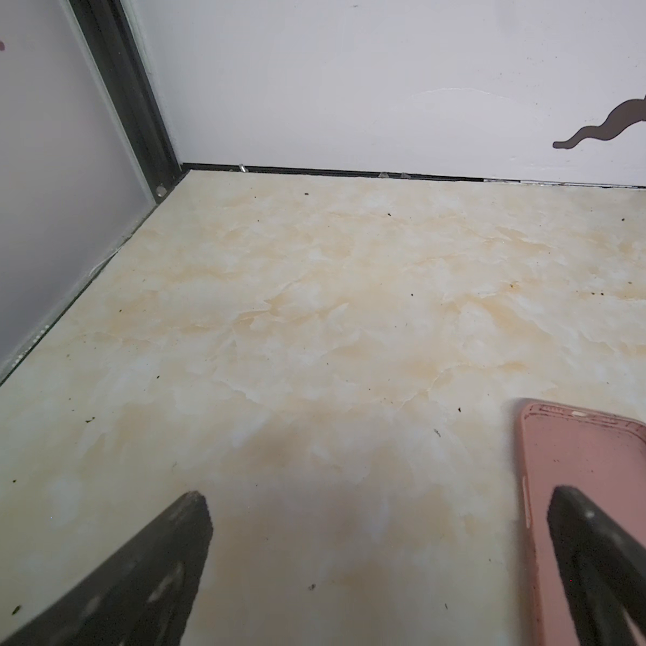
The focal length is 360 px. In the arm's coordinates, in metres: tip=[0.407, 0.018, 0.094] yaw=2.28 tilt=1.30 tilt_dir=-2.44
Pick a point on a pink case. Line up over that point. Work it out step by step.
Pink case: at (592, 453)
Where the gripper would land: (372, 596)
Gap right in the picture ≈ 0.117 m
Gap up in the picture ≈ 0.056 m
Picture right, in the arm's axes = (cos(yaw), sin(yaw)) = (cos(2.28), sin(2.28)) = (-0.651, 0.759)
Picture up, in the arm's axes = (-sin(yaw), cos(yaw)) = (-0.759, -0.651)
Move = gap right × picture right + gap up × picture up = 0.117 × (-0.651, 0.759) + 0.056 × (-0.759, -0.651) = (-0.119, 0.052) m
New position = tip + move = (0.407, 0.018) + (-0.119, 0.052) = (0.288, 0.070) m
Length of the move = √((-0.119)² + 0.052²) = 0.130 m
Already lined up (within 0.02 m)? 0.130 ≥ 0.02, so no
